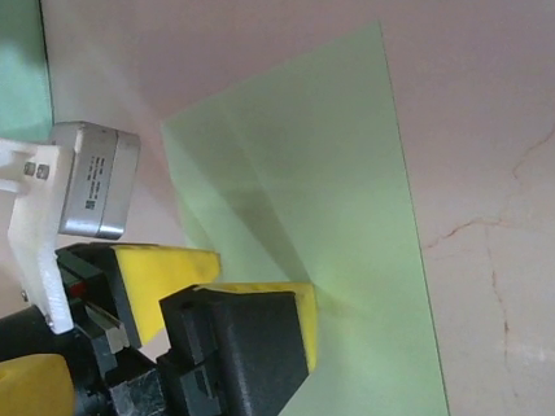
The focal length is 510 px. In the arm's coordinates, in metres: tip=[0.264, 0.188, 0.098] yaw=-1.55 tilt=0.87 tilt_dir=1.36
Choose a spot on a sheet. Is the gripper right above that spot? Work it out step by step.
Sheet: pixel (327, 227)
Where the gripper would land: (544, 260)
Error right in the picture ≈ -0.094 m
Error up in the picture ≈ -0.016 m (measured parallel to the ground, though from here the point appears above the landing spot)
Picture right, in the arm's axes = (cos(yaw), sin(yaw)) = (cos(-1.55), sin(-1.55)) = (0.021, -1.000)
Picture up, in the arm's axes = (-sin(yaw), cos(yaw)) = (1.000, 0.021)
Move = error right × picture right + error up × picture up = -0.094 × (0.021, -1.000) + (-0.016) × (1.000, 0.021) = (-0.018, 0.094) m
New position = tip + move = (0.264, 0.188) + (-0.018, 0.094) = (0.246, 0.282) m
Length of the move = √((-0.018)² + 0.094²) = 0.096 m
Lined up (within 0.02 m)? 0.096 ≥ 0.02, so no
